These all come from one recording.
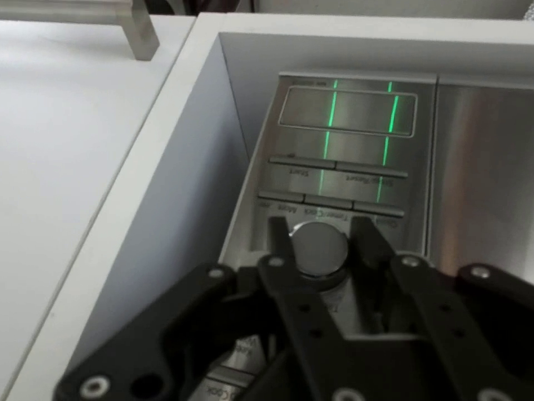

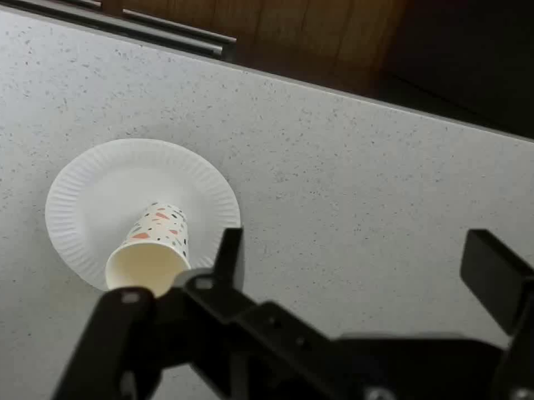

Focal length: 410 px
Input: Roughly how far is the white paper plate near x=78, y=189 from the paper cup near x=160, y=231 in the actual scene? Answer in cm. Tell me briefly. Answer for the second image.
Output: Somewhere around 12.8cm.
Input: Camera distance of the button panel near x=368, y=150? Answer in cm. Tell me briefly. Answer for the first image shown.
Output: Approximately 20.8cm.
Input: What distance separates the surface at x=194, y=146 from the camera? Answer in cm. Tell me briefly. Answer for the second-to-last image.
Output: Somewhere near 24.3cm.
